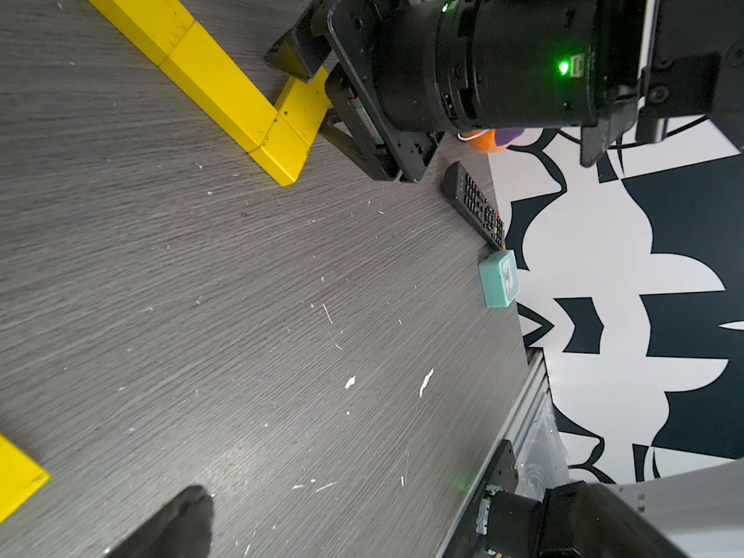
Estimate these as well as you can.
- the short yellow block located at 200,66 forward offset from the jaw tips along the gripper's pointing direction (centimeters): 17.8
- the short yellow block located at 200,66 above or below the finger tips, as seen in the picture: above
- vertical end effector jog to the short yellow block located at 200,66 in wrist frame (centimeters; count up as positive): +9.8
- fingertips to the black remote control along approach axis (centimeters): 37.9
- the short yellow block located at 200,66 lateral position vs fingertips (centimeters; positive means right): -10.2
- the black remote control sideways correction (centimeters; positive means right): +8.3
